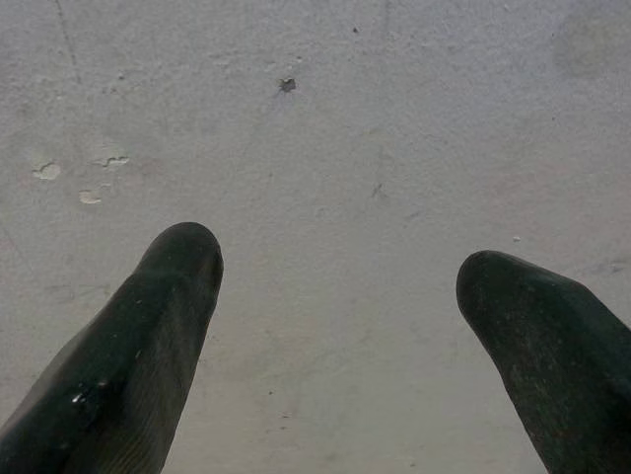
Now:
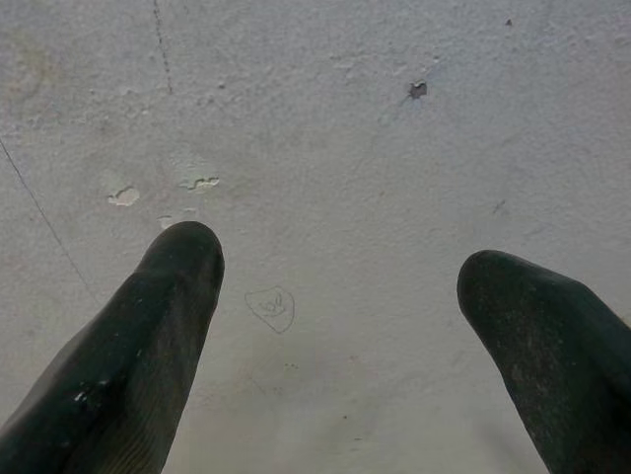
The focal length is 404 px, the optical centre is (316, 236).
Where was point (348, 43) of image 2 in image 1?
[223, 44]
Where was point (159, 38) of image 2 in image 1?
[64, 35]
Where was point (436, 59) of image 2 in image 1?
[299, 59]
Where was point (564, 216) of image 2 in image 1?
[437, 201]
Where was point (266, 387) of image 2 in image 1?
hidden
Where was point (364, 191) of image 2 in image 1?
[255, 172]
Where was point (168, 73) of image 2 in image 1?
[75, 65]
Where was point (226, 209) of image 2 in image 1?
[137, 186]
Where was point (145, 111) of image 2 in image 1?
[59, 96]
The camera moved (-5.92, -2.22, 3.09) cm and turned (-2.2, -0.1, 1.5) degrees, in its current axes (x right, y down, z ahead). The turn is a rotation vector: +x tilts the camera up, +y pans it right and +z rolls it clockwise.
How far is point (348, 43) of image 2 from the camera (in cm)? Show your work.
Same point in image 1: (223, 44)
Lens distortion: small
Corrected for the turn = (223, 44) rotated by (2.2, 0.1, -1.5) degrees = (217, 27)
Parallax in x = 217 - 348 = -131 px
Pixels from centre = 217 - 316 = -99 px
Depth = (focal length * move right - pixels from centre * move ahead) / parallax = (404 * (-5.92) - (-99) * 3.09) / (-131) = (-2391.68 - (-305.91)) / (-131) = -2085.77 / (-131) = 15.9 cm
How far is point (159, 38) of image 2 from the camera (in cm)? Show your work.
Same point in image 1: (64, 35)
Lens distortion: small
Corrected for the turn = (64, 35) rotated by (2.2, 0.1, -1.5) degrees = (55, 22)
Parallax in x = 55 - 159 = -104 px
Pixels from centre = 55 - 316 = -261 px
Depth = (focal length * move right - pixels from centre * move ahead) / parallax = (404 * (-5.92) - (-261) * 3.09) / (-104) = (-2391.68 - (-806.49)) / (-104) = -1585.19 / (-104) = 15.2 cm
